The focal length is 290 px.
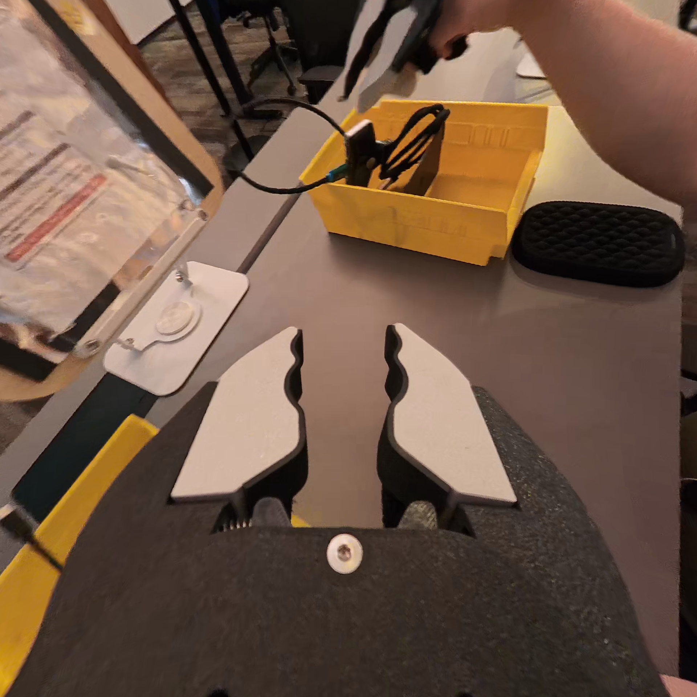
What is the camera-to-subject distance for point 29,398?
271mm

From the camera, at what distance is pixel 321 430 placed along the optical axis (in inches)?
13.82

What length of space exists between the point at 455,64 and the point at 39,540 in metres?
1.140

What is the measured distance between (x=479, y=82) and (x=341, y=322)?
714mm

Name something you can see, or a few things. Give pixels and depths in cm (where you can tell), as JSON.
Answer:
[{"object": "yellow bin", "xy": [415, 222], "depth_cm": 39.4}, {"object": "grey switch", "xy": [360, 151], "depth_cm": 39.7}, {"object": "coiled black cable", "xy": [415, 139]}, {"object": "black braided HDMI cable", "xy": [282, 191]}]

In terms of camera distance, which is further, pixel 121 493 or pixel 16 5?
pixel 16 5

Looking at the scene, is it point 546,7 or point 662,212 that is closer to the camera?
point 546,7

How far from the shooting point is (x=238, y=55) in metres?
2.939

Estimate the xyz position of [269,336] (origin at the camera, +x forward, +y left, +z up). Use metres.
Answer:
(0.429, 0.116, 0.018)

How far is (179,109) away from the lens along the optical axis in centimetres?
263.2

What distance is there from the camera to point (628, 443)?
290 mm

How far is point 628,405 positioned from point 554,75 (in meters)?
0.345

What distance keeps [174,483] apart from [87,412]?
49.9 cm

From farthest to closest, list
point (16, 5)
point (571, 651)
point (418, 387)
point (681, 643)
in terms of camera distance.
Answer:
point (681, 643)
point (16, 5)
point (418, 387)
point (571, 651)

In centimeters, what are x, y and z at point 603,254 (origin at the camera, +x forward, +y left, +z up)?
(36.9, -32.2, 11.9)

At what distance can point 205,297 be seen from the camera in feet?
1.582

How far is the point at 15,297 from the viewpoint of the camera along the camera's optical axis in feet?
0.842

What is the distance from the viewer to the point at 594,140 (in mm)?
308
